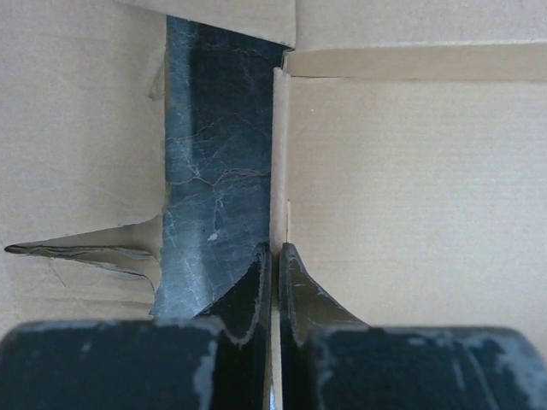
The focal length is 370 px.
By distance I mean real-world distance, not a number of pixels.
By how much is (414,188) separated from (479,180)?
0.04 metres

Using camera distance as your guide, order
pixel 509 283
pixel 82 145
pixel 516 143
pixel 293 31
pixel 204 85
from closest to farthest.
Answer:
pixel 293 31, pixel 82 145, pixel 204 85, pixel 516 143, pixel 509 283

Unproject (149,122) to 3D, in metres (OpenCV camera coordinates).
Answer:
(-0.044, -0.029, 0.132)

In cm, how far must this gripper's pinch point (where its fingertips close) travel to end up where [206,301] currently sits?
5.9

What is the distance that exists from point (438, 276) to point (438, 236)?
2.5 centimetres

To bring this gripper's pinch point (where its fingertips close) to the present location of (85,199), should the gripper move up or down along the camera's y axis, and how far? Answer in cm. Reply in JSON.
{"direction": "up", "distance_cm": 2.1}

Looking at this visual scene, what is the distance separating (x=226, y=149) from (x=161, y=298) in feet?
0.25

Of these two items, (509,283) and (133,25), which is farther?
(509,283)

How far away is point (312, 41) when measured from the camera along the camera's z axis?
0.11 m

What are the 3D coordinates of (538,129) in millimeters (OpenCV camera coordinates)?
(136, -39, 185)

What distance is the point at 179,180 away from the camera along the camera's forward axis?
0.544ft

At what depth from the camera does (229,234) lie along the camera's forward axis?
18.2 centimetres

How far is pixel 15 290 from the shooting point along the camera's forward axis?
5.52 inches

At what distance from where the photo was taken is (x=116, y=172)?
13.7 centimetres

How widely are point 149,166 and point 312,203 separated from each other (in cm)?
8.2

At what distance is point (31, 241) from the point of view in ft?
0.45

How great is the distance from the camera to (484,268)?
0.686 feet

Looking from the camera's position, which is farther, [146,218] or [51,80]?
[146,218]

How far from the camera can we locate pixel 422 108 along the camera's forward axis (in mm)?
177

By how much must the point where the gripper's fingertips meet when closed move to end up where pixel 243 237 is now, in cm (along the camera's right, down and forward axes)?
(-1.6, -0.3, 3.6)

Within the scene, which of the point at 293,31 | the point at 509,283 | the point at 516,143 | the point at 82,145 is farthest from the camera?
the point at 509,283

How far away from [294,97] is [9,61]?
0.352 feet

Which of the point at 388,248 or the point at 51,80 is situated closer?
the point at 51,80

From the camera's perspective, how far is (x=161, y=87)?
0.433 ft

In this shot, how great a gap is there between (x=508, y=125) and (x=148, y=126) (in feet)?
0.56

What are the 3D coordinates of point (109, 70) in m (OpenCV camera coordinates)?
(-0.056, -0.046, 0.126)

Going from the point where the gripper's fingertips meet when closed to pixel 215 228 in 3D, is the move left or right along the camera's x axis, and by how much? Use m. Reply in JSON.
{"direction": "left", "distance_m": 0.029}
